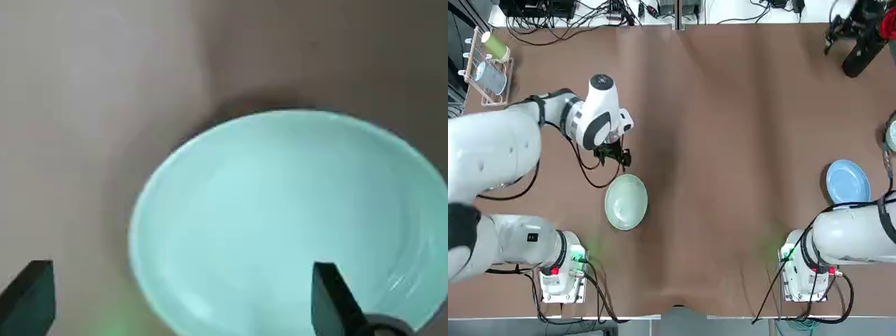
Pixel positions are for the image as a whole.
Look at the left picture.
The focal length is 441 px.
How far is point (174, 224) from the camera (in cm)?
29.0
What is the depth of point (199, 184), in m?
0.276
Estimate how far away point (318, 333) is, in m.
0.129
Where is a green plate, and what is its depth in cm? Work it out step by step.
Pixel: (298, 234)
Edges: (142, 291), (443, 182)
Size in the image = √((443 − 142)² + (291 − 182)²) = 320 px
Physical size ≈ 20.2 cm
Depth = focal length × physical size ÷ size in the image = 441 × 20.2 ÷ 320 = 27.8 cm
